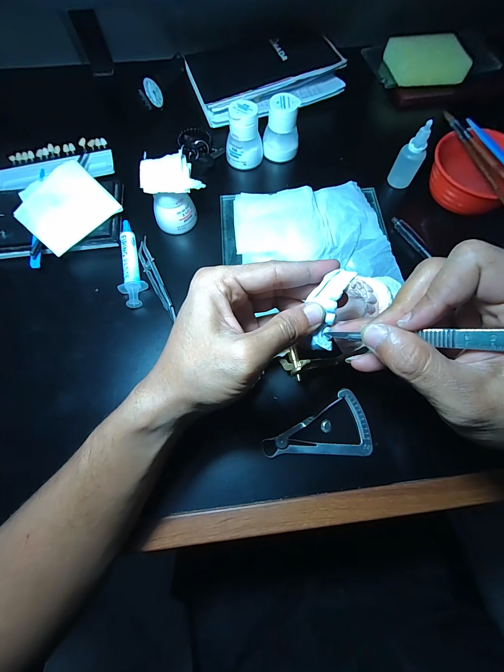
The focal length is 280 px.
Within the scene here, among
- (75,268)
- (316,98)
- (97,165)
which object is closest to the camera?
(75,268)

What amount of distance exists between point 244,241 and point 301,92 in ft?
0.964

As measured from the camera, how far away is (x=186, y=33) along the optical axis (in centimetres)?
45.4

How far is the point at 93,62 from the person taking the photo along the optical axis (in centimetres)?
45.8

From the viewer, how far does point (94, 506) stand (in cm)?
17.6

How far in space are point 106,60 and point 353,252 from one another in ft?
1.708

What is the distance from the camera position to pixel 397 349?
0.148m

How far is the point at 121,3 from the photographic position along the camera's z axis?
0.410 m

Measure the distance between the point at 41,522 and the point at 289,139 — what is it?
0.476m

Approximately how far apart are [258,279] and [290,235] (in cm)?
16.6

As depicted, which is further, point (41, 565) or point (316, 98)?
point (316, 98)

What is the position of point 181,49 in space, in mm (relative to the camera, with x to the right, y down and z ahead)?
(-115, -470, 463)

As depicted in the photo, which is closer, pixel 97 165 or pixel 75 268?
pixel 75 268

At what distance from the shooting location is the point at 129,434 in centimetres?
17.5

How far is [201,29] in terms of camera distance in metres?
0.455

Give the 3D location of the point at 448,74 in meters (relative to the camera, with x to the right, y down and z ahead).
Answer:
(0.292, -0.389, 0.419)

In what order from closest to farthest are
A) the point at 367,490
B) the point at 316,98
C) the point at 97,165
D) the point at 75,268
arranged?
the point at 367,490 → the point at 75,268 → the point at 97,165 → the point at 316,98

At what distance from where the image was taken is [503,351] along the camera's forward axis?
135mm

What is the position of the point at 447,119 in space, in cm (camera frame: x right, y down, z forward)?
(24.1, -26.7, 34.7)

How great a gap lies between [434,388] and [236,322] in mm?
113

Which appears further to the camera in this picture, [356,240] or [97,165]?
[97,165]

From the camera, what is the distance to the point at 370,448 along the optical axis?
0.262 metres
